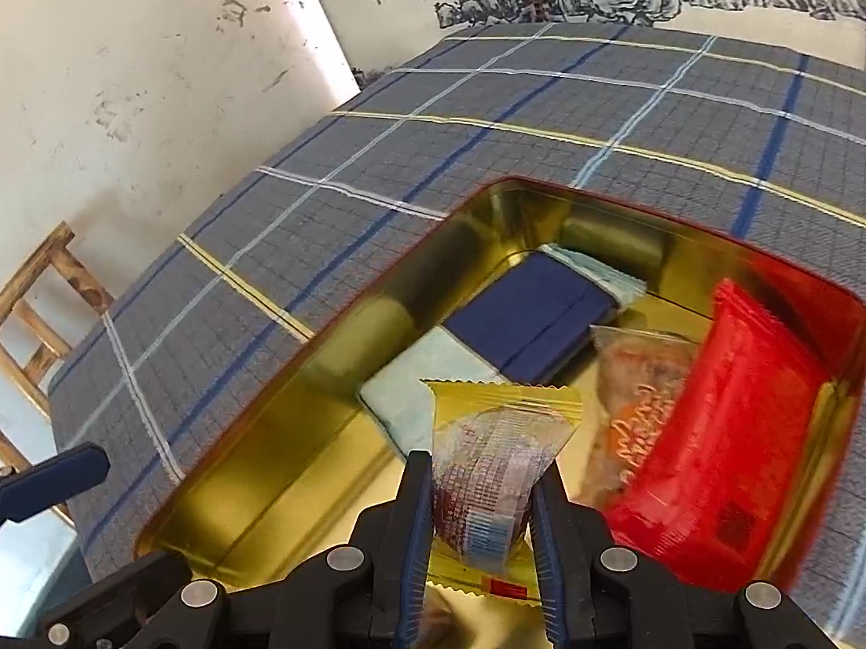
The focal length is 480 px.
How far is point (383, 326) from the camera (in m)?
0.205
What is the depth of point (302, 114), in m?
0.964
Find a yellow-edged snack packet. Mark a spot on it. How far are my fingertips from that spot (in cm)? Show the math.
Where the fingertips would meet: at (483, 473), depth ≈ 12.9 cm
Yellow-edged snack packet: at (496, 434), depth ≈ 11.2 cm
Forward = object depth − fingertip depth = 11.2 − 12.9 = -1.7 cm
Right of the fingertips ≈ 0.3 cm
Down from the fingertips ≈ -1.4 cm
Straight-line distance = √(forward² + right² + down²) = √((-1.7)² + 0.3² + (-1.4)²) = 2.2 cm
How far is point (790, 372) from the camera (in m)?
0.148
